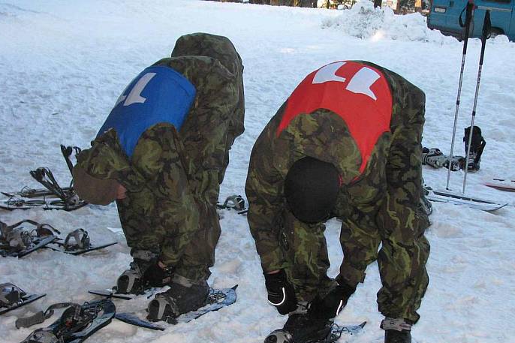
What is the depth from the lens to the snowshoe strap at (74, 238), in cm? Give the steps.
Opposite edges: (62, 243), (91, 243)
Actual size parallel to the image plane ~ 19.6 cm
Apparent size = 91 - 62 = 29 px
Focal length ~ 620 px
Distance from the camera = focal length * actual size / apparent size = 620 * 19.6 / 29 = 419.0 cm
